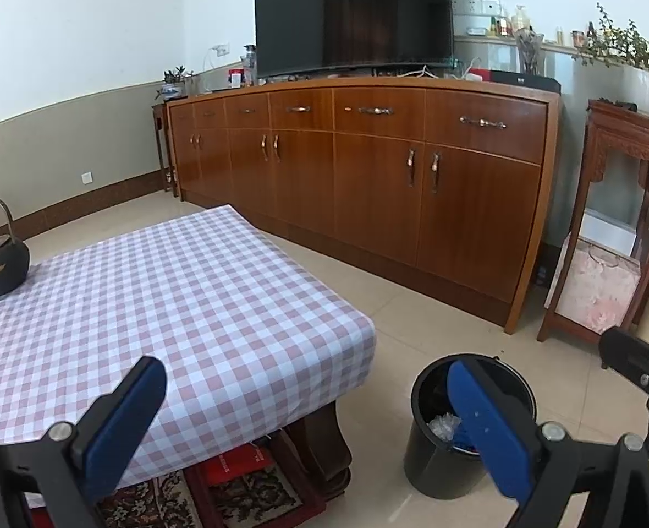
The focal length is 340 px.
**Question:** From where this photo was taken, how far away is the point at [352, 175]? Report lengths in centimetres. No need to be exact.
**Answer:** 124 cm

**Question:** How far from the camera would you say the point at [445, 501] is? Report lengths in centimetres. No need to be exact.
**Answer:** 54 cm

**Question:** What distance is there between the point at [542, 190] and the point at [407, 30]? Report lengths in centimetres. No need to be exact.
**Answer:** 83 cm

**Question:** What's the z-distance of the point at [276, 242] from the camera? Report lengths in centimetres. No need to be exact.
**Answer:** 165 cm

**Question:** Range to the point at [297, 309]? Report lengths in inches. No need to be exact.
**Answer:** 16 in

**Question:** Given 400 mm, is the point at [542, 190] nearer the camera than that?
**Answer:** No

